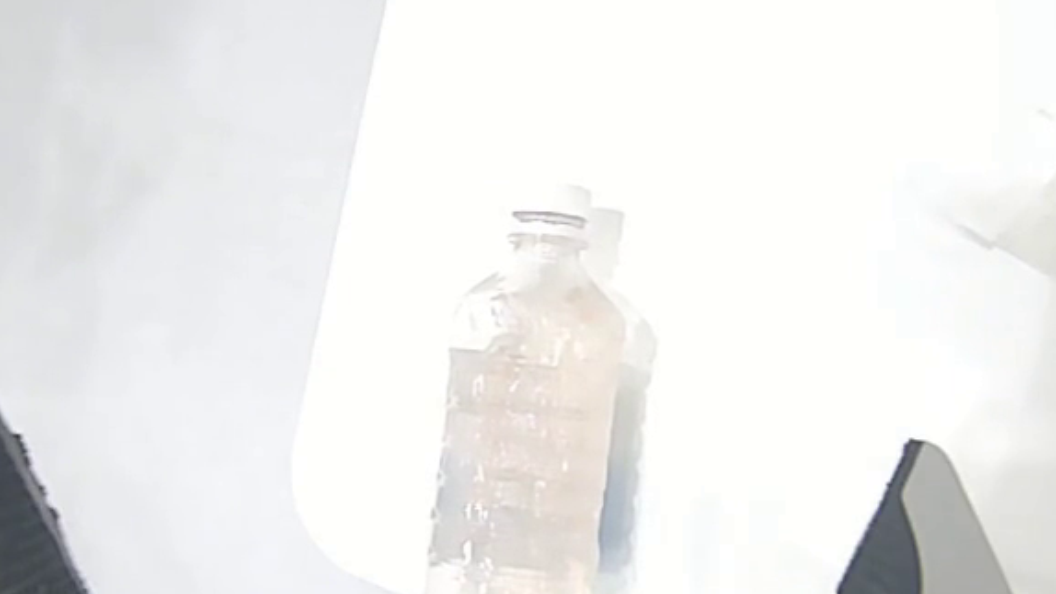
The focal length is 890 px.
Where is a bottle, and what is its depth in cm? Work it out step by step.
Pixel: (536, 333)
Opposite edges: (446, 417), (609, 436)
Apparent span = √((609 − 446)² + (436 − 417)²) = 164 px
True span ≈ 6.3 cm
Distance = focal length × true span / apparent span = 890 × 6.3 / 164 = 34.2 cm
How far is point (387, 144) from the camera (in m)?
0.40
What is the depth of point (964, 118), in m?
0.30
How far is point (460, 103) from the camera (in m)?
0.38
